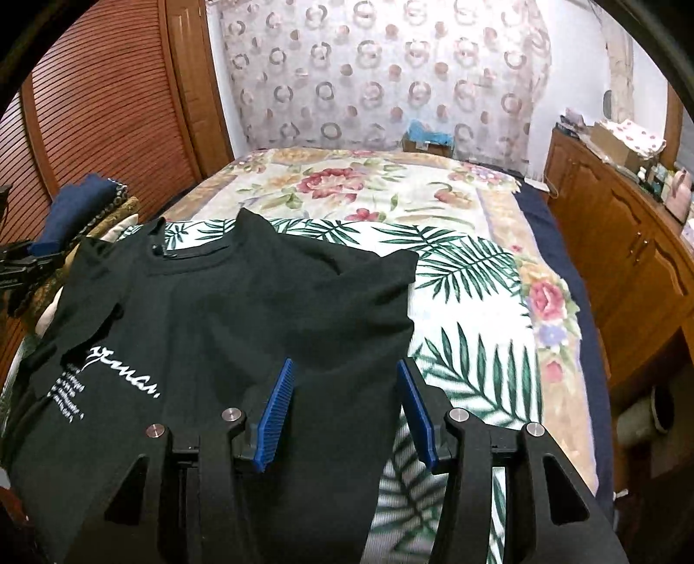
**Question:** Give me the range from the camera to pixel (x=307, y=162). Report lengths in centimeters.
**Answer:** 107.1 cm

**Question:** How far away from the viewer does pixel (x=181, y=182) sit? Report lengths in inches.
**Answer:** 38.3 in

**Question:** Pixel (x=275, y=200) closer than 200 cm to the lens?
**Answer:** Yes

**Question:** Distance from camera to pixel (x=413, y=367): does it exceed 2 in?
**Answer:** Yes

